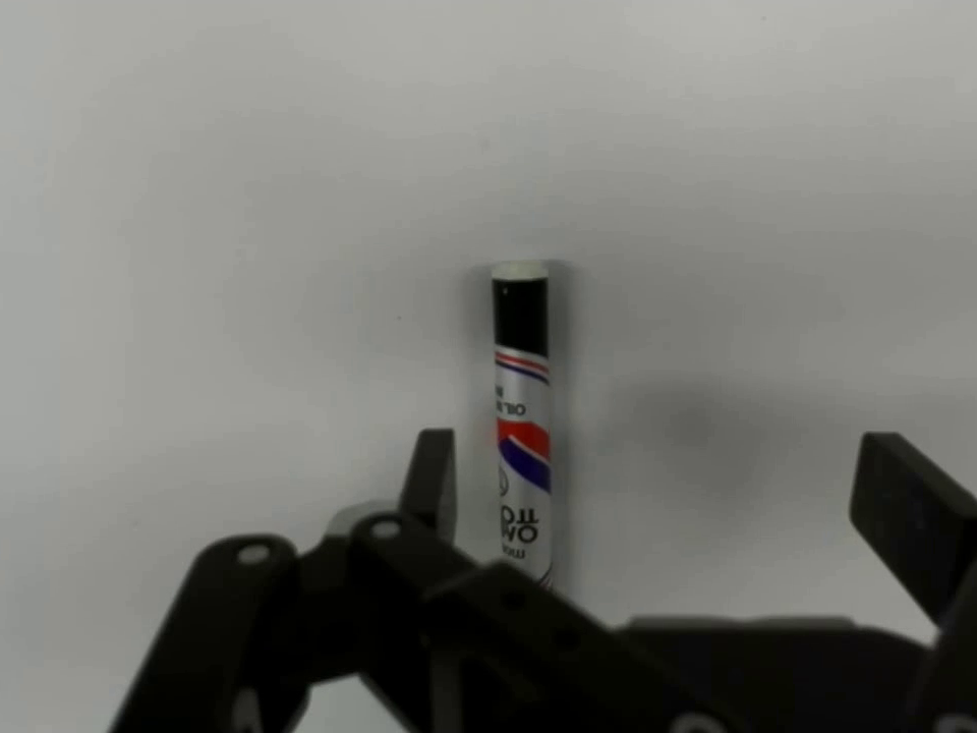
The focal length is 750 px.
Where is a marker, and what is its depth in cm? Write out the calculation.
Pixel: (522, 383)
Opposite edges: (498, 424), (550, 423)
Apparent size = sqrt((550 - 498)^2 + (424 - 423)^2) = 52 px
True size: about 1.5 cm
Depth = focal length * true size / apparent size = 750 * 1.5 / 52 = 21.6 cm
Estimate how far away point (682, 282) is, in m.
0.22
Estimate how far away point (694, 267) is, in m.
0.22
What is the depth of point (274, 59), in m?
0.20
